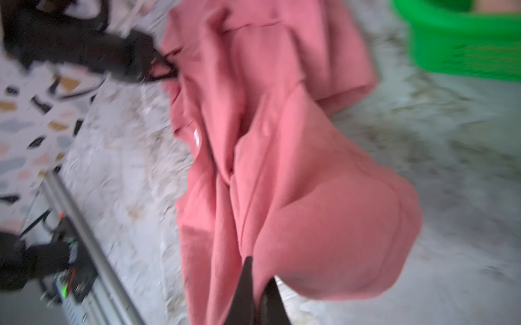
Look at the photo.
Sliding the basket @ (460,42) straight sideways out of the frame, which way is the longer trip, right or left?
left

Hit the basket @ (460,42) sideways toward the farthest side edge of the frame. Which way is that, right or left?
left

